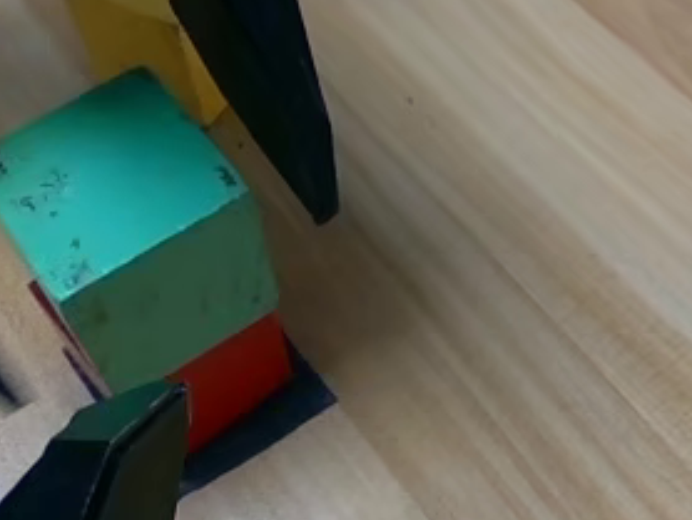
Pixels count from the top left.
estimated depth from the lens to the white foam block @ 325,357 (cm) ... not in view
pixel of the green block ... 128,225
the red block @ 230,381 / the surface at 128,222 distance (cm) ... 5.7
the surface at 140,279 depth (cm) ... 18.8
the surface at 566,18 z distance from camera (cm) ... 31.8
